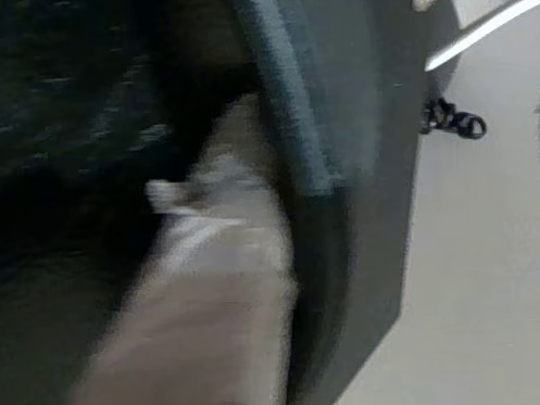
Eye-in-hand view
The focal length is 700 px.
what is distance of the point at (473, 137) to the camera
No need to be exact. around 17 inches
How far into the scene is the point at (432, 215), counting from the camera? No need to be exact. around 17 inches
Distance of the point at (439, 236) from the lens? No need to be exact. around 17 inches
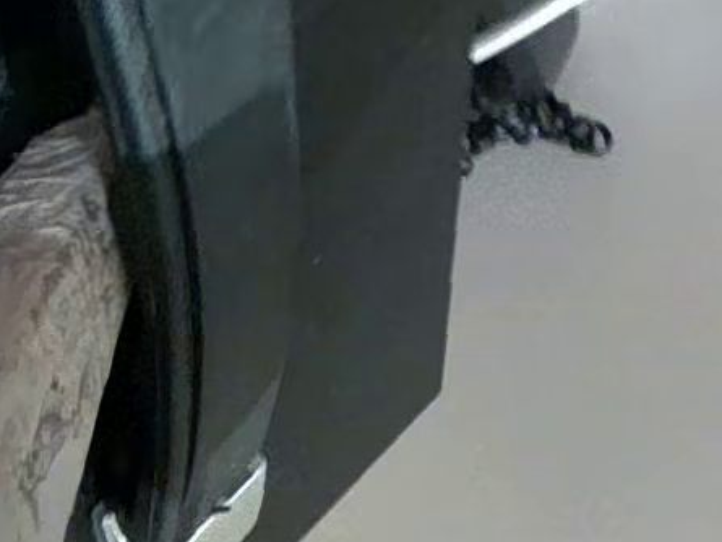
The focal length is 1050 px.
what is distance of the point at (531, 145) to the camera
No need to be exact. around 18 inches
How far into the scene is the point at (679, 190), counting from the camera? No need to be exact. around 17 inches
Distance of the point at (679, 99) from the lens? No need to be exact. around 18 inches
